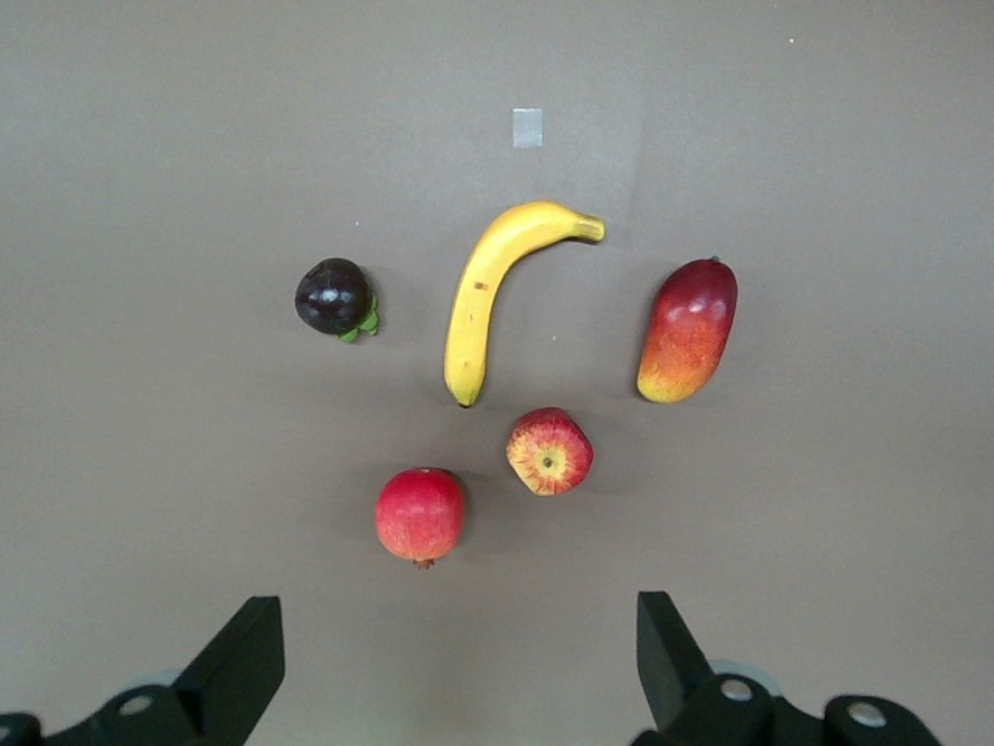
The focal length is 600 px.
Treating the picture as a map oriented with north at the top, which is further south: the apple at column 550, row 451 or the dark purple fruit at column 336, row 302? -> The apple
If something struck the dark purple fruit at column 336, row 302 on its left as seen in the photo, would the dark purple fruit at column 336, row 302 move toward the edge or the middle of the frame? -> The middle
A curtain drawn across the picture starting from the left side would cover which first, the apple or the dark purple fruit at column 336, row 302? -> The dark purple fruit
Which direction, left or right, do you sweep the apple to get it farther from the gripper, as the camera sees it? -> Right
